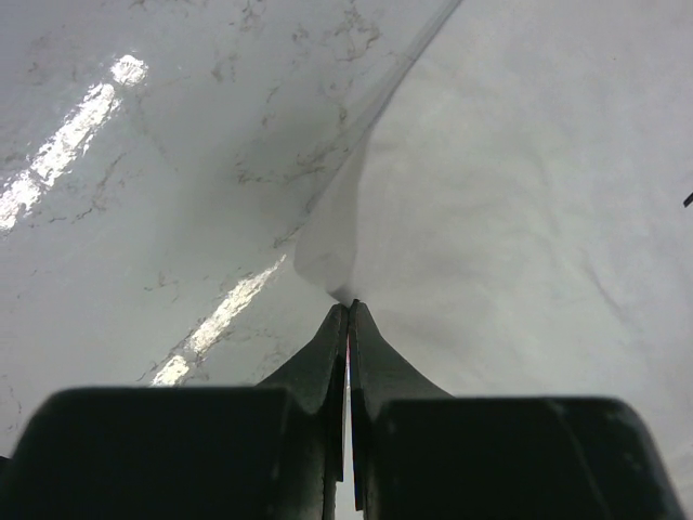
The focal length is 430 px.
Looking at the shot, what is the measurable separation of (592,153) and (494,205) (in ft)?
0.225

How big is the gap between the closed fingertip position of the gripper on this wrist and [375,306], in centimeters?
6.5

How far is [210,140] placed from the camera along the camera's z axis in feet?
0.531

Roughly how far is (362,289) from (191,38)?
12.6 centimetres

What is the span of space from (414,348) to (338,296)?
2.27 inches

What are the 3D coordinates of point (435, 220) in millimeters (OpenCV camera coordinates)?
(41, -20, 211)

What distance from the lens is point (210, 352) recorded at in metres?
0.189

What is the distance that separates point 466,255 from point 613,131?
0.363 ft

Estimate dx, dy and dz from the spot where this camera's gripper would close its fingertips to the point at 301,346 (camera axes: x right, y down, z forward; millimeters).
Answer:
(-23, 22, 56)

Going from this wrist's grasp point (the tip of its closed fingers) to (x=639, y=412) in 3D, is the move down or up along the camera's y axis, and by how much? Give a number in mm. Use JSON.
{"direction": "down", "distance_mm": 103}

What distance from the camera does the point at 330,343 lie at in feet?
0.335

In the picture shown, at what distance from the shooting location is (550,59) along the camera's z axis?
8.08 inches

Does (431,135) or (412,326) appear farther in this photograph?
(412,326)

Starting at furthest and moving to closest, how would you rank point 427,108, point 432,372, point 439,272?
point 432,372 → point 439,272 → point 427,108

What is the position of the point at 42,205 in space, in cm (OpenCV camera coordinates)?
(-11.0, -2.0, 14.9)

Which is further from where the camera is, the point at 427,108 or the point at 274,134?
the point at 427,108

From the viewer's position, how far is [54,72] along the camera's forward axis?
138mm

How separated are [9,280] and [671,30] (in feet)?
1.095

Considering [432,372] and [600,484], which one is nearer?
[600,484]

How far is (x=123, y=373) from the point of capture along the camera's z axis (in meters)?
0.178

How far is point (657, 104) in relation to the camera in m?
0.240

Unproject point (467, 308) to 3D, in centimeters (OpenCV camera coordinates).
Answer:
(6.4, 2.6, 23.6)

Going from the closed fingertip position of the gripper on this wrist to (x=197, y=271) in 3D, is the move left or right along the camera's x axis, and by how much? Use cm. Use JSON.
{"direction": "left", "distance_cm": 6.3}

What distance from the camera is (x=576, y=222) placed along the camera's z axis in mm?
247

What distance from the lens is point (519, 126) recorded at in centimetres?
21.1

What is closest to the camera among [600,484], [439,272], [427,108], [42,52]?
[600,484]

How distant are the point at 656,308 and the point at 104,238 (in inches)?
13.63
